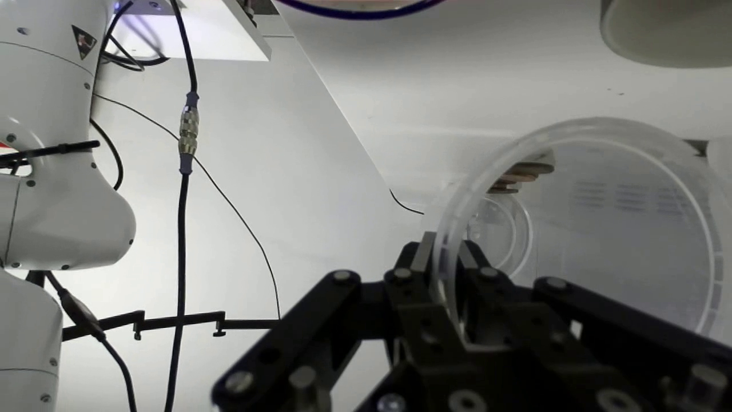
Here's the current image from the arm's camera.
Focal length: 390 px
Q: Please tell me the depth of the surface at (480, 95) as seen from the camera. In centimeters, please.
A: I'd estimate 44.6 cm.
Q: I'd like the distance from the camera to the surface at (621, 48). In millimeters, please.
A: Close to 143 mm.
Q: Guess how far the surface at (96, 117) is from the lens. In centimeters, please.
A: Estimated at 201.3 cm.
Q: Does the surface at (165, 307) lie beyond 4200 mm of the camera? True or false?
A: False.
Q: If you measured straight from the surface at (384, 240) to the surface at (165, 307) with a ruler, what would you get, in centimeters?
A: About 112.4 cm.
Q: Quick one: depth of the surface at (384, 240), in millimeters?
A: Estimated at 1904 mm.
